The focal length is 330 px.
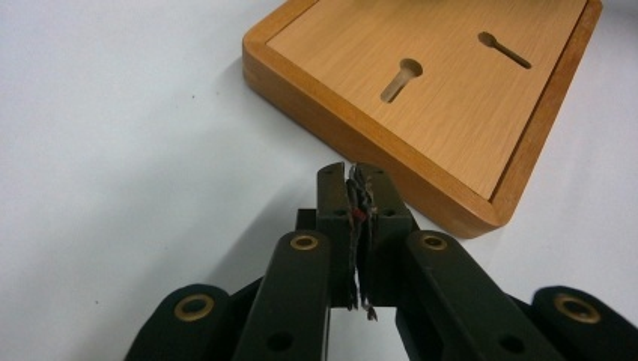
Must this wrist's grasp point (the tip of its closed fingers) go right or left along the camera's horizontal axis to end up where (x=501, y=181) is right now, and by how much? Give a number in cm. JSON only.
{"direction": "right", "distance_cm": 5.7}

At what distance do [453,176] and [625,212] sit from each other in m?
0.099

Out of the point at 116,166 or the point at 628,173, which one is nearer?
the point at 116,166

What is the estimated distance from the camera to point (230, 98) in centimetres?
14.1

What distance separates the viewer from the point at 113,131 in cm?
12.6

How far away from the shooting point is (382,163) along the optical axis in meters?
0.121

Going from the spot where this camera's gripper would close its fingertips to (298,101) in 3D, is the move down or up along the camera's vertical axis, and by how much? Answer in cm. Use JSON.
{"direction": "up", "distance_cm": 3.8}

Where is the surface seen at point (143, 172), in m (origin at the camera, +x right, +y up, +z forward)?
(-0.066, 0.003, 0.122)

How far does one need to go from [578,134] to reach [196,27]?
0.640 ft

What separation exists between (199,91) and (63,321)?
95mm

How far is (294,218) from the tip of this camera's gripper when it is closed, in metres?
0.023

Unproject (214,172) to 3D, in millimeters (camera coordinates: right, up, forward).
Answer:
(-40, 3, 126)

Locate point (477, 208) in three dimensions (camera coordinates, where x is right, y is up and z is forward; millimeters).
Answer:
(55, -9, 112)

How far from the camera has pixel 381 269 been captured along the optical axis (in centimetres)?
7.3

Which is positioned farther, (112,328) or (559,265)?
(559,265)

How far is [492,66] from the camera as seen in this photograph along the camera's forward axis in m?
0.143

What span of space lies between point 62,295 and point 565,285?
184 mm

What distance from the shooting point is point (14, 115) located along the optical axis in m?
0.123

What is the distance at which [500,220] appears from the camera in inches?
4.40

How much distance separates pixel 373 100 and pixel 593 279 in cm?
11.6

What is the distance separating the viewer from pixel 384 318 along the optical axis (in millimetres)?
114

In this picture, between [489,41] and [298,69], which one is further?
[489,41]

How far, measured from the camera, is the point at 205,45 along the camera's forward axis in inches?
5.89

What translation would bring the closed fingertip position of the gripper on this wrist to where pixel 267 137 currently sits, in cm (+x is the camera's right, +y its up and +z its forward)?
(-3.1, 2.5, 2.2)

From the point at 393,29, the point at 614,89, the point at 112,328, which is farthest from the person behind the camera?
the point at 614,89

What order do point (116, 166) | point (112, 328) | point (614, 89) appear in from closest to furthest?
point (112, 328), point (116, 166), point (614, 89)
